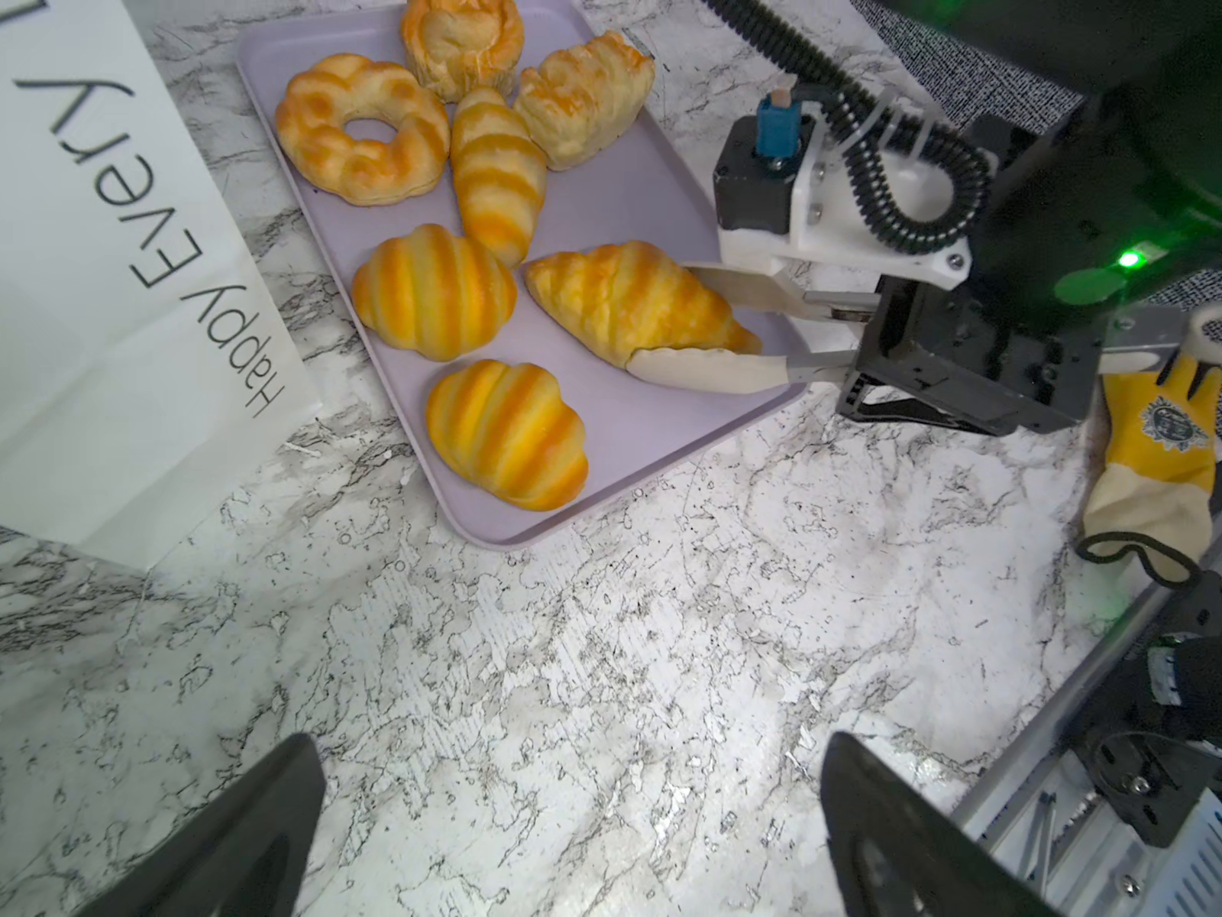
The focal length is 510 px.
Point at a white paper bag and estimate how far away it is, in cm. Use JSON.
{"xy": [58, 374], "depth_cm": 14.5}
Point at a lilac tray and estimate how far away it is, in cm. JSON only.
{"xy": [633, 196], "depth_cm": 38.0}
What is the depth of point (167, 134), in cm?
12.9
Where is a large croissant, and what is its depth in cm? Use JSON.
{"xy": [496, 154], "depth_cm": 31.8}
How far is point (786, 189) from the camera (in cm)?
18.4
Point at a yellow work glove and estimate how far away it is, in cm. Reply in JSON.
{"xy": [1148, 513], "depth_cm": 35.2}
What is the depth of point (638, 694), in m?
0.27
